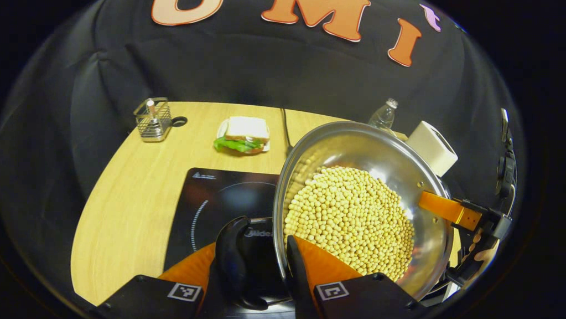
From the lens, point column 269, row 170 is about thirty-nine centimetres away.
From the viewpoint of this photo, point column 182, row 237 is nineteen centimetres away.
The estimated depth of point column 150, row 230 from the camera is twenty-one centimetres.
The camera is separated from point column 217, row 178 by twenty-eight centimetres.
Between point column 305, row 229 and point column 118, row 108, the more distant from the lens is point column 118, row 108.
